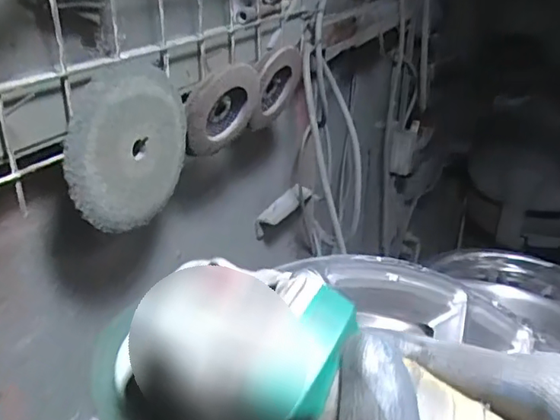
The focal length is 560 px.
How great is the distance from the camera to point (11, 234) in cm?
41.9

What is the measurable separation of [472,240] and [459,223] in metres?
0.089

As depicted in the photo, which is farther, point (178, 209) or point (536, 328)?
point (536, 328)

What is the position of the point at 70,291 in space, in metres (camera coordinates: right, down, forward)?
(-0.182, 0.071, 0.491)

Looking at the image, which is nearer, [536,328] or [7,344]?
[7,344]

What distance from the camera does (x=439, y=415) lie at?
0.220 m

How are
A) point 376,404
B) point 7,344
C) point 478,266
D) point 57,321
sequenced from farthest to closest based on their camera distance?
point 478,266, point 57,321, point 7,344, point 376,404

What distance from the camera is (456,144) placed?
5.769ft

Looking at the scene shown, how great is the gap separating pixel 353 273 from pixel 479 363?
0.196m

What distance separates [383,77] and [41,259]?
0.974 meters

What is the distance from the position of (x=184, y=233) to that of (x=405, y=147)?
2.526 ft

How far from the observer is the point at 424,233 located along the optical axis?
1.973 m

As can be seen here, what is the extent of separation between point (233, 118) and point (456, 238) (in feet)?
5.266

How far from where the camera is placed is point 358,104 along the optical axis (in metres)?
1.211

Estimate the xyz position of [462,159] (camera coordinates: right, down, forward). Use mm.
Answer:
(587, -162, 1809)

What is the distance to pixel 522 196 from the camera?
74.23 inches

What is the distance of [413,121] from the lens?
58.37 inches

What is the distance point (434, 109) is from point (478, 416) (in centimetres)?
153.4

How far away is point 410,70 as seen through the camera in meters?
1.255

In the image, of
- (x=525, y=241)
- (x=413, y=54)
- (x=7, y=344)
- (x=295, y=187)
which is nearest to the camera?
(x=7, y=344)

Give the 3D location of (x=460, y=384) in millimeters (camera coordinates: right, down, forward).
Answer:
(76, 73, 237)

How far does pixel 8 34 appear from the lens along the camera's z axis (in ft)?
1.144

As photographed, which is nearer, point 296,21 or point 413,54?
point 296,21
